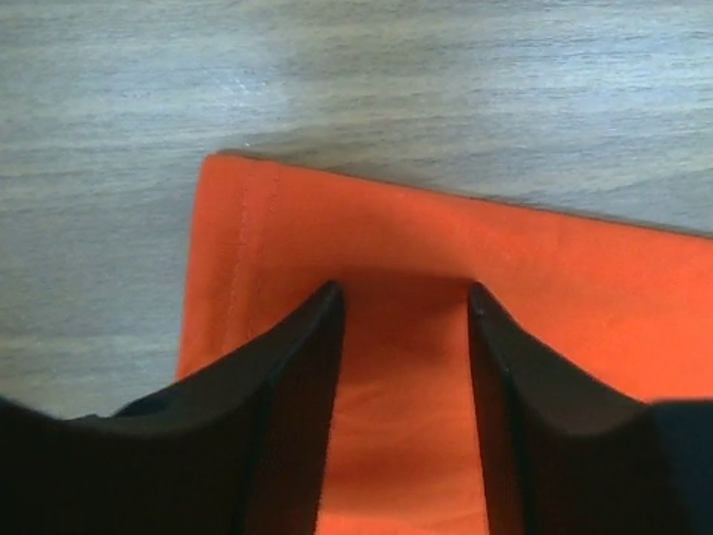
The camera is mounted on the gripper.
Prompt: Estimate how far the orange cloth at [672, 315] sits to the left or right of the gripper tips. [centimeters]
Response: 7.5 cm right

